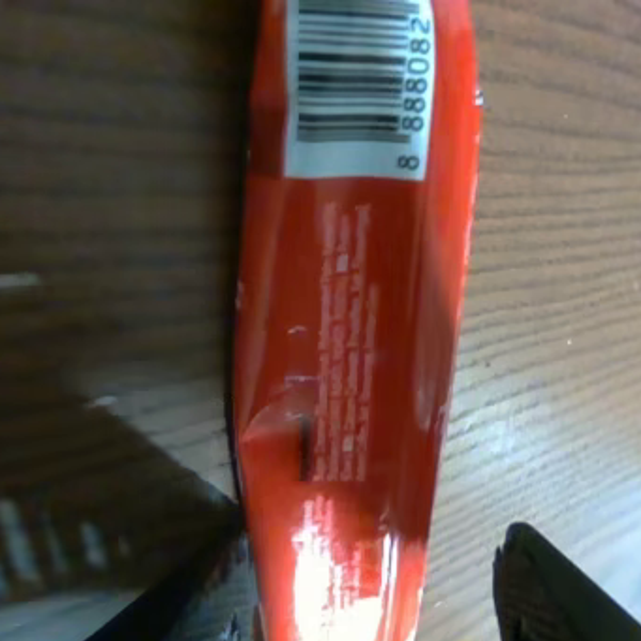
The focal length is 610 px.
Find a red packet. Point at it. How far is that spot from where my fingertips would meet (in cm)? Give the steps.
Where the fingertips would meet: pixel (357, 554), depth ≈ 9.5 cm
Red packet: pixel (365, 106), depth ≈ 6.6 cm
Forward = object depth − fingertip depth = 6.6 − 9.5 = -2.9 cm
Right of the fingertips ≈ 0.1 cm
Down from the fingertips ≈ -5.9 cm
Total distance = √(forward² + right² + down²) = √((-2.9)² + 0.1² + (-5.9)²) = 6.6 cm
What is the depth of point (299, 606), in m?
0.083
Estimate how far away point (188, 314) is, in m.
0.076
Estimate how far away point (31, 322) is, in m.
0.064
